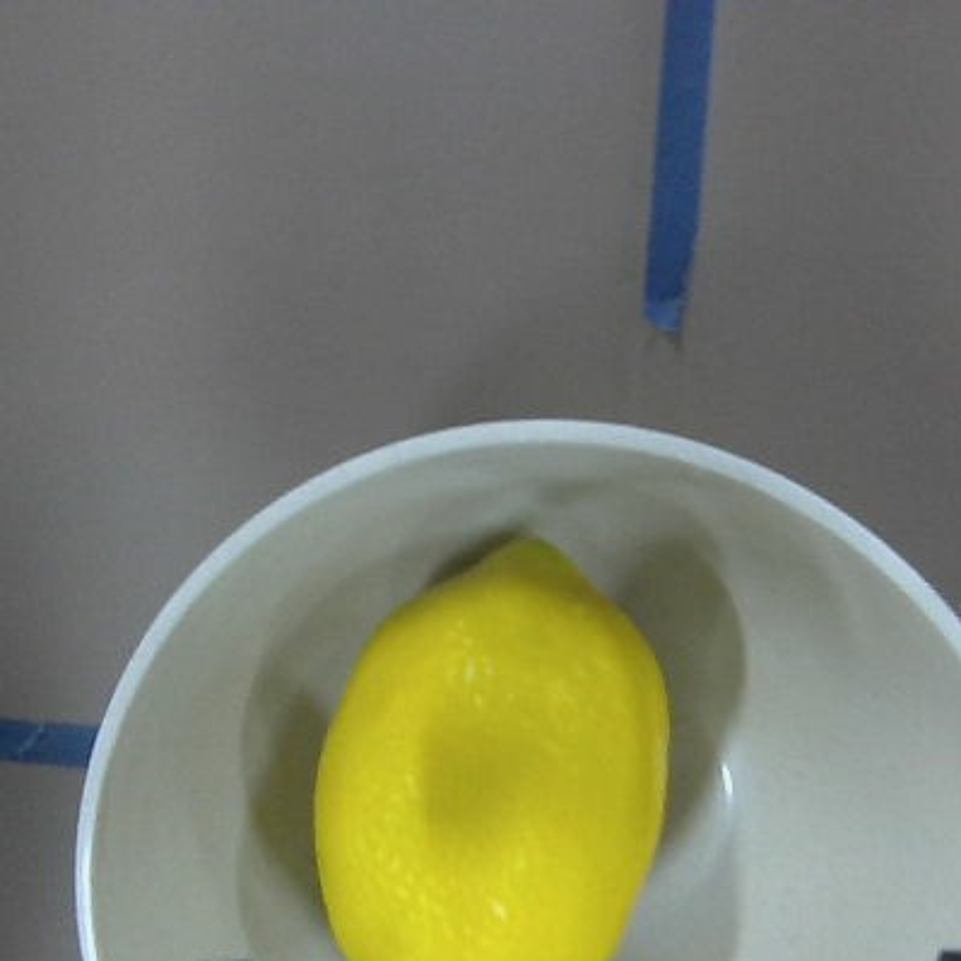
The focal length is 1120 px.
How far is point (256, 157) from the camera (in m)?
0.261
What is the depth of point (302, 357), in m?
0.267
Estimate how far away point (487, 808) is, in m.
0.202
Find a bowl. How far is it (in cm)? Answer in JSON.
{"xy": [863, 824], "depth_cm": 22.8}
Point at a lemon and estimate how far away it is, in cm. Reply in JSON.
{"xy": [492, 759], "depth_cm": 20.3}
